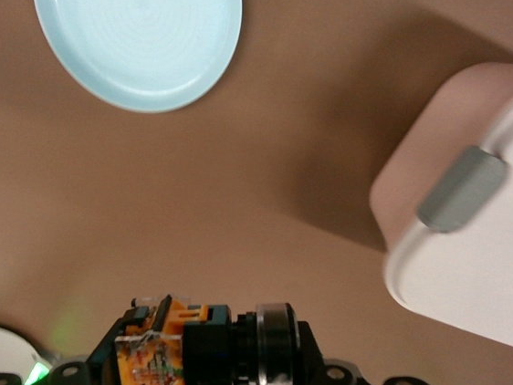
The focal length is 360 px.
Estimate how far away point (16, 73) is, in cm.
36.1
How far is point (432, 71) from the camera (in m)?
0.357
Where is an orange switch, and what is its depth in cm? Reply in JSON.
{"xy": [214, 349], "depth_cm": 12.1}
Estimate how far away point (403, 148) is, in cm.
37.8
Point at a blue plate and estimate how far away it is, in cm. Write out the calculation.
Pixel: (138, 44)
Endpoints: (53, 51), (234, 51)
Size in pixels = 234 - 53 = 181 px
Physical size ≈ 17.1 cm
Distance from the camera = focal length · physical size / size in pixels = 360 · 17.1 / 181 = 34.0 cm
